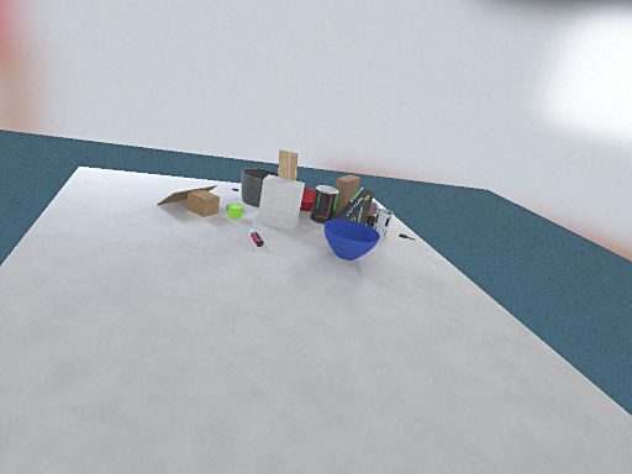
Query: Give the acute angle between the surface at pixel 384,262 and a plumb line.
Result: 90 deg.
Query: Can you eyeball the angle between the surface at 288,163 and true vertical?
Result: 30 deg.
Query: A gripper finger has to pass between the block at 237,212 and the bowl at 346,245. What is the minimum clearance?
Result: 26.9 centimeters.
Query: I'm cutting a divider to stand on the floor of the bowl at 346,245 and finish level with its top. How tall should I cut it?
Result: 6.9 centimeters.
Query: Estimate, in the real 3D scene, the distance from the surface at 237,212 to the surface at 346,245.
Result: 36.2 centimeters.
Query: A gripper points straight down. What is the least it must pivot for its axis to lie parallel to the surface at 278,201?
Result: 0 deg.
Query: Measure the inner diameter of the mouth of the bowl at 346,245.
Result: 15.0 centimeters.
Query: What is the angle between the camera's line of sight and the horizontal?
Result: 22 deg.
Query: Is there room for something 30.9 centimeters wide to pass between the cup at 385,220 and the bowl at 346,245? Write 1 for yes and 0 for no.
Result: 0
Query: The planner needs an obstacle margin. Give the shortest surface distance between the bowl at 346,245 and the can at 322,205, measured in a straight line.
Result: 14.1 centimeters.
